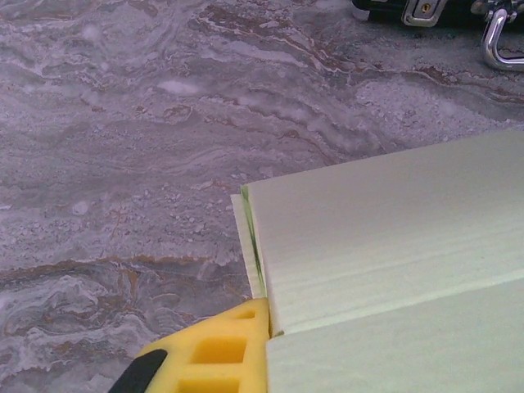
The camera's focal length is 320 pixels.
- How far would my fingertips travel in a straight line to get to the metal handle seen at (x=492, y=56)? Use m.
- around 0.25 m
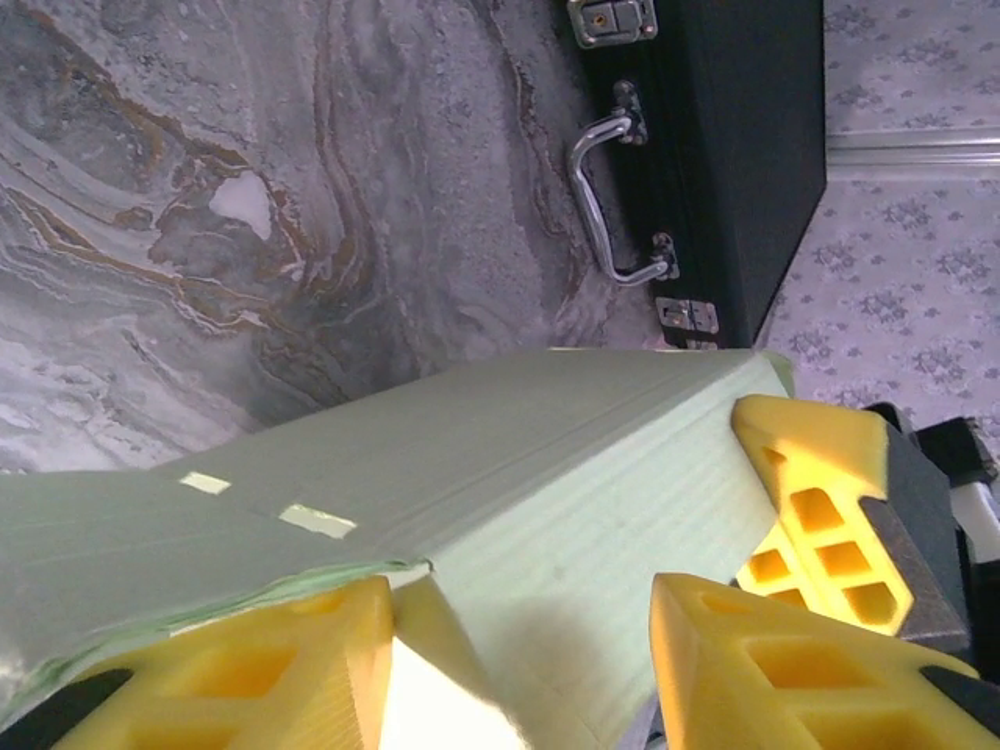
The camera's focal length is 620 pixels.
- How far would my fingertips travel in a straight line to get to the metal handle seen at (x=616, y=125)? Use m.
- around 0.27 m
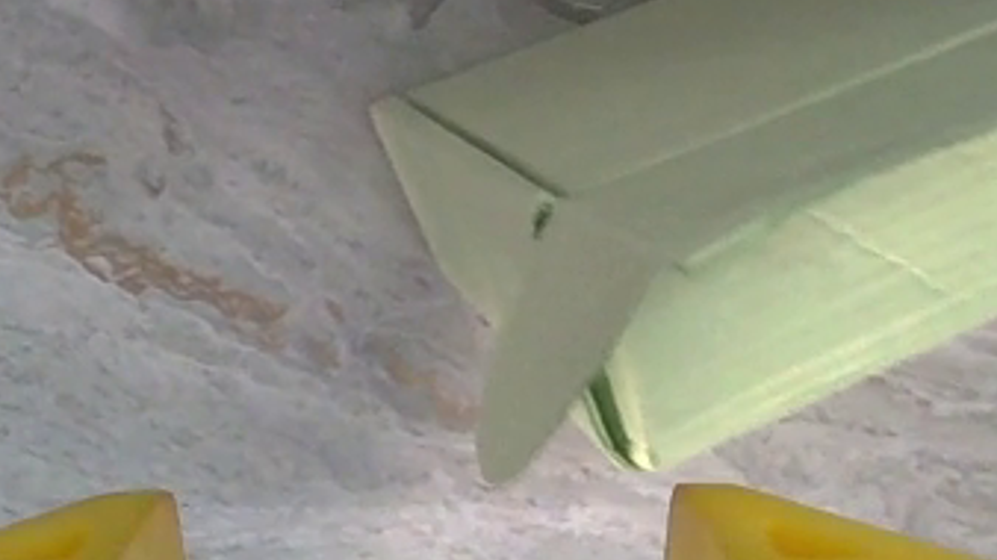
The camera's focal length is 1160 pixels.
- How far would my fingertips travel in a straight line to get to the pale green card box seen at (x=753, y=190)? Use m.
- around 0.07 m
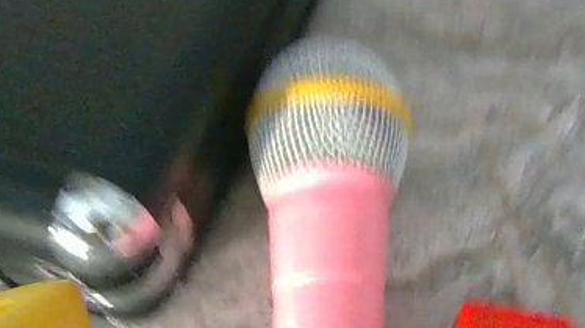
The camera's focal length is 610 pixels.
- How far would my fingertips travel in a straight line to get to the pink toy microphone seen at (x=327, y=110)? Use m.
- around 0.09 m
